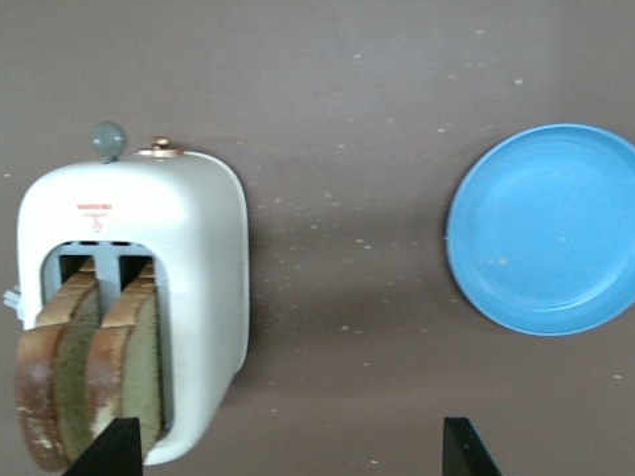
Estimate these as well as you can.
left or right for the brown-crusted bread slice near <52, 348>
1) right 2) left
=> 2
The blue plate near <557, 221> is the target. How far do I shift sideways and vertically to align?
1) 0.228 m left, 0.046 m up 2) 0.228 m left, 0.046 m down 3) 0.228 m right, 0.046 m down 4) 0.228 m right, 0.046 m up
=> 4
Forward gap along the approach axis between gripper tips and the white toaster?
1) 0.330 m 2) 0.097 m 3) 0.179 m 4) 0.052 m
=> 3
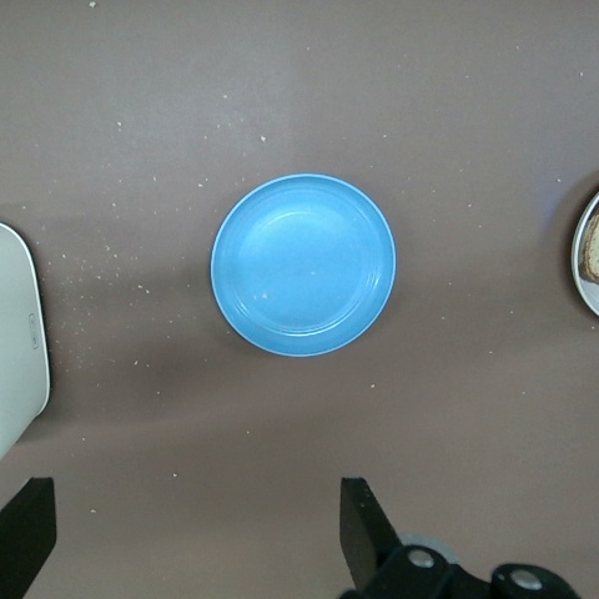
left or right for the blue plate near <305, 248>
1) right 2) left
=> 1
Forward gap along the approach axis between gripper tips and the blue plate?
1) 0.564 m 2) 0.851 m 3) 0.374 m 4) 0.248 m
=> 3
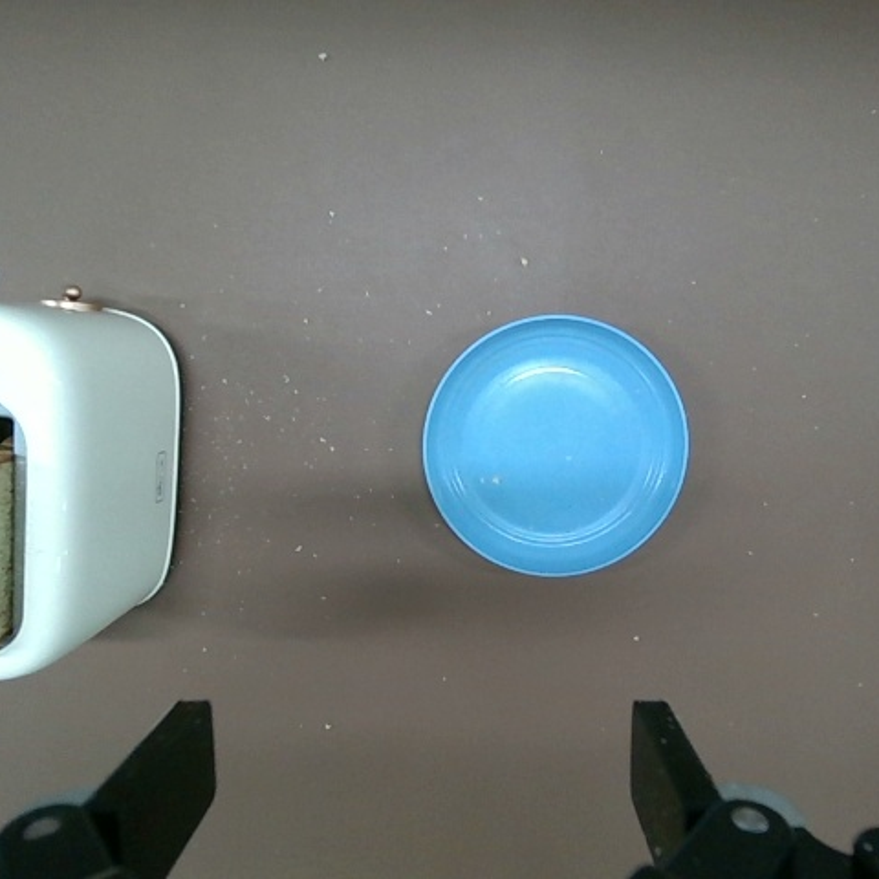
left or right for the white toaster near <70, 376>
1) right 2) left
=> 2
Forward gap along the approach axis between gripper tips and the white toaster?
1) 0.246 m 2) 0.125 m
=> 1
